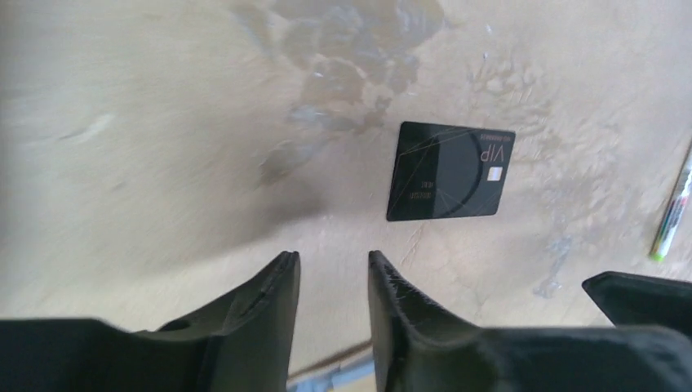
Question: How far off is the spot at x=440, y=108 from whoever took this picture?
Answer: 179 millimetres

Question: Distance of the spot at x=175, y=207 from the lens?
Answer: 138 millimetres

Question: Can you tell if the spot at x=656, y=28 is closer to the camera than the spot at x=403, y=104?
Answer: No

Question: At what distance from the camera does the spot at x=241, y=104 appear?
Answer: 137 millimetres

